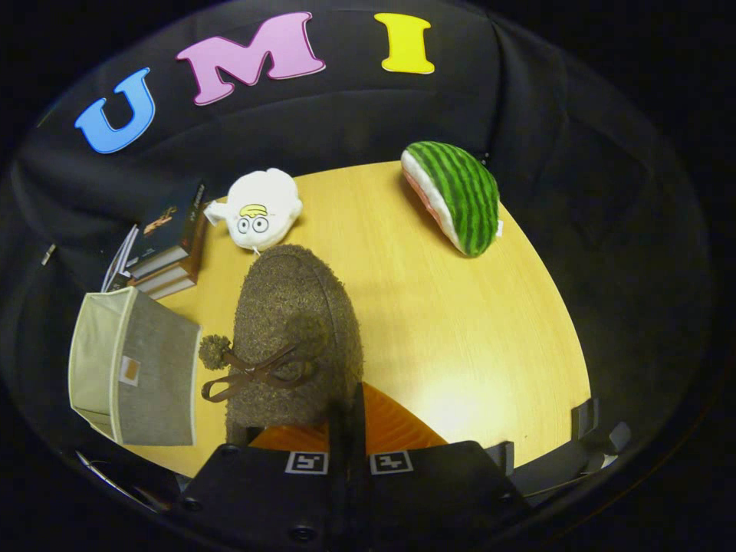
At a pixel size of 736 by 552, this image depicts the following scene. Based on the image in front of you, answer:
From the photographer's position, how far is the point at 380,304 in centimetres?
38.4

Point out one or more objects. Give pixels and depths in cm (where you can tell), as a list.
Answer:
- watermelon-slice plush (455,195): 38.3 cm
- wooden table (467,337): 33.6 cm
- fuzzy brown shoe (294,330)
- white plush toy (260,208): 41.6 cm
- grey fabric storage box (133,376)

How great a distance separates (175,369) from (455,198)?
560mm

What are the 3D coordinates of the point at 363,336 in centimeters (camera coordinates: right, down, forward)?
(-0.6, 10.1, 35.5)

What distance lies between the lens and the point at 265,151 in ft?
1.989

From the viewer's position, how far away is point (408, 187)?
0.559 meters

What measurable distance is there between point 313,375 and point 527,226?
0.905m

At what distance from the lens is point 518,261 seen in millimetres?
404

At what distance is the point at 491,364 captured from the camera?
30.6 centimetres

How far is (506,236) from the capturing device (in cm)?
44.1

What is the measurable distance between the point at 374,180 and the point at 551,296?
49.5cm

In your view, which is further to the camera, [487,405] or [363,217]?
[363,217]

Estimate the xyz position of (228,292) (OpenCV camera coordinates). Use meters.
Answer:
(-0.267, 0.034, 0.429)

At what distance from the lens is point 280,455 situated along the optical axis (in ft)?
0.186

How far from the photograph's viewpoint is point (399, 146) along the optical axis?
0.693m

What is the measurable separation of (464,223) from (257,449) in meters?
0.422

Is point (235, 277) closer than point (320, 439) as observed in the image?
No

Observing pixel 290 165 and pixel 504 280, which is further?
pixel 290 165
